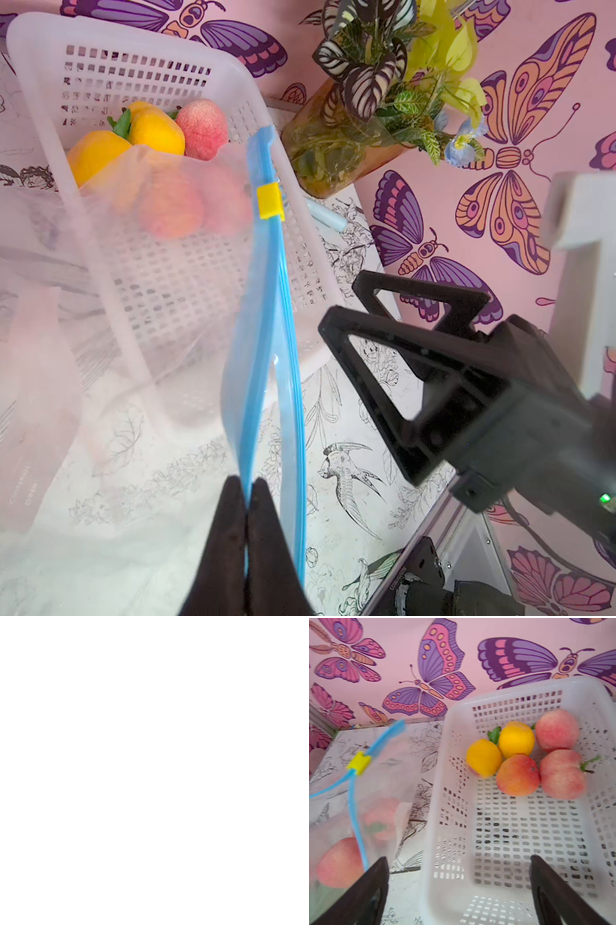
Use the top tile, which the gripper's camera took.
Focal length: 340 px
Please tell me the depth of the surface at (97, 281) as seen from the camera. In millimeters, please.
229 millimeters
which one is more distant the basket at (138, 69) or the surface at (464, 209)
the surface at (464, 209)
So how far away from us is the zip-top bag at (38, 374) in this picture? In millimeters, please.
267 millimeters
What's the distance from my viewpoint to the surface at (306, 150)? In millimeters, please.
592 millimeters
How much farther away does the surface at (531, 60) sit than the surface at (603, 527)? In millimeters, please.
389 millimeters
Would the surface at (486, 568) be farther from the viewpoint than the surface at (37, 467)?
yes
